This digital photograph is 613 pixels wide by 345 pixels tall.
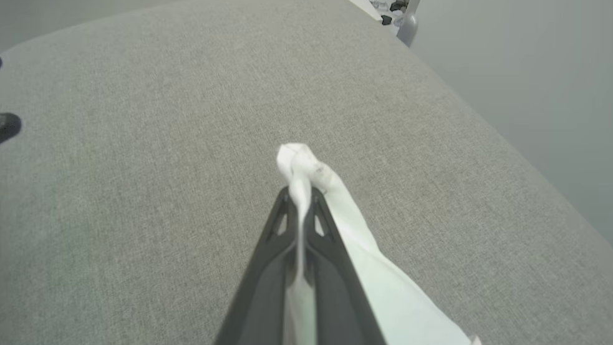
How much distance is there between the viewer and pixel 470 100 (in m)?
0.581

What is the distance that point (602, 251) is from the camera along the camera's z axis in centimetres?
25.3

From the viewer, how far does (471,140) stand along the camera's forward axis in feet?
0.981

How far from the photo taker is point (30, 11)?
1032 millimetres

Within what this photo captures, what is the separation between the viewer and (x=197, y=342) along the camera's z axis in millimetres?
182

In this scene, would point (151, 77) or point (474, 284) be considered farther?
point (151, 77)

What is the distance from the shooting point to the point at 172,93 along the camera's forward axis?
0.956 feet

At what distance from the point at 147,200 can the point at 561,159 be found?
0.559m

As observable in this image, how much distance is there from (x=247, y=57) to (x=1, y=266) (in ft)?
0.921

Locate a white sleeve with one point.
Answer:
[390,298]

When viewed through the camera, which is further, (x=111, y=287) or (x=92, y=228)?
(x=92, y=228)

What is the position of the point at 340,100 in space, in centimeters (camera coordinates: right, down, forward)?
(3.3, -7.0, 30.1)

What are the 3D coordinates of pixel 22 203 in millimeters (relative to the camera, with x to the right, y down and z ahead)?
(-229, 25, 228)

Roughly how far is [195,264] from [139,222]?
5.7cm

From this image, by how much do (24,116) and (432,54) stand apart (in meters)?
0.664

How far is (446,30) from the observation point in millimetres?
578

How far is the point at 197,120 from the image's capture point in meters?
0.273
